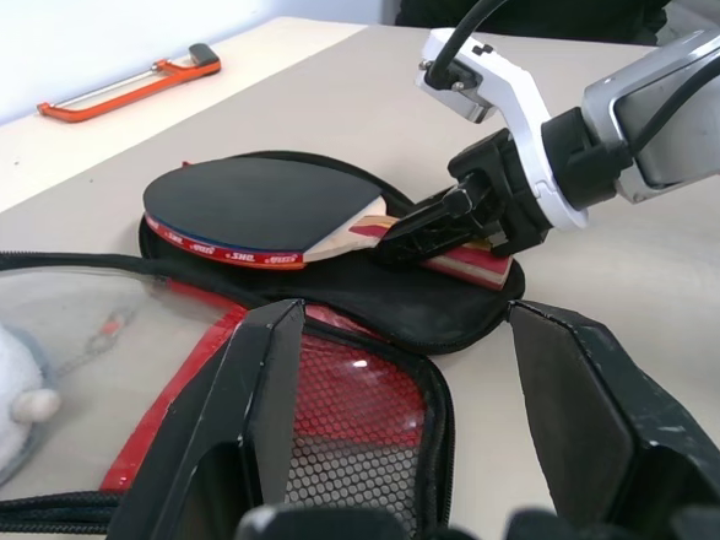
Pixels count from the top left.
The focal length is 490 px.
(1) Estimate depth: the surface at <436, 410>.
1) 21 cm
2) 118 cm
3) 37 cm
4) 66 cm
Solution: 1
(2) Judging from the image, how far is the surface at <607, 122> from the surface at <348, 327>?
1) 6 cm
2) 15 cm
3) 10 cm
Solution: 2
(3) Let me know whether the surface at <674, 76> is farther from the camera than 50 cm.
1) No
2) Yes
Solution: 1
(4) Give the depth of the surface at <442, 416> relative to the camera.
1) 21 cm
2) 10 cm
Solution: 1
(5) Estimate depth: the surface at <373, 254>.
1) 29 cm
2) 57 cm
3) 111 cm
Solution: 1
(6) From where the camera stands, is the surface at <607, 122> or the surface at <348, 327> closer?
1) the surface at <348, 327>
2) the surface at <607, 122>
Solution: 2
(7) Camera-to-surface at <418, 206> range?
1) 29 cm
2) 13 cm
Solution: 1
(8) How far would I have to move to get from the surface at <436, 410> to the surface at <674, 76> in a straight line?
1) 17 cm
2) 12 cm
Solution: 1
